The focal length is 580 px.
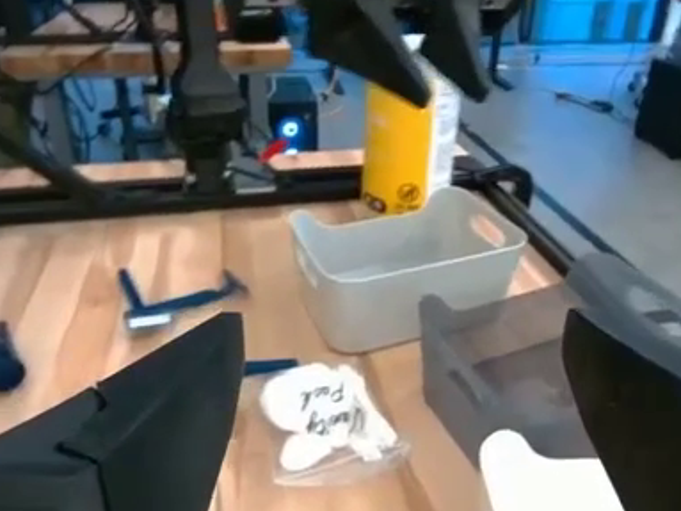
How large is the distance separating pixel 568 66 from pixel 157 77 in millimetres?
4492

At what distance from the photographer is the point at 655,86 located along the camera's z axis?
3.473 m

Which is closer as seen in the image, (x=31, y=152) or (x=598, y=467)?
(x=598, y=467)

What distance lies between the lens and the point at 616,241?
8.166ft

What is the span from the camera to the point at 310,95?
2.550 meters

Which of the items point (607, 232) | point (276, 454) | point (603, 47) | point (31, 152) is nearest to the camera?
point (276, 454)

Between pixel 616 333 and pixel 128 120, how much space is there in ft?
9.855

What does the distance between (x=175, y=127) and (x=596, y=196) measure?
269.2 centimetres

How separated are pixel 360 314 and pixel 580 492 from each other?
215 millimetres

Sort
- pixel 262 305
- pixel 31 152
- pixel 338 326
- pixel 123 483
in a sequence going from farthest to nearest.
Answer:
pixel 31 152, pixel 262 305, pixel 338 326, pixel 123 483

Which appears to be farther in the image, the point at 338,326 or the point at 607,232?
the point at 607,232

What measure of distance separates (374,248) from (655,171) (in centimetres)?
318.0

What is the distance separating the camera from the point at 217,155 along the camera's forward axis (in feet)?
2.379

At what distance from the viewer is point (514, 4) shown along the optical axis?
0.349 m

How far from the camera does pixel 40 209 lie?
0.708m

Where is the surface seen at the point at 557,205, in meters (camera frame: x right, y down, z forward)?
(1.072, -0.247, 2.823)

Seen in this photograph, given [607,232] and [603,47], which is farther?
[603,47]

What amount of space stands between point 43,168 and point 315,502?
0.518m

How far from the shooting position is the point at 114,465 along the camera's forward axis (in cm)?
6.2

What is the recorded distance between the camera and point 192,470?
0.084 metres

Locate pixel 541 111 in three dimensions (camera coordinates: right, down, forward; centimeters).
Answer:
(149.1, -106.9, 422.7)

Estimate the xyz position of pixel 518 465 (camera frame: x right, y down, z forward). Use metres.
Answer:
(0.096, 0.113, 0.309)

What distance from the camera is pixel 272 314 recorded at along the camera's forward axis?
0.553m
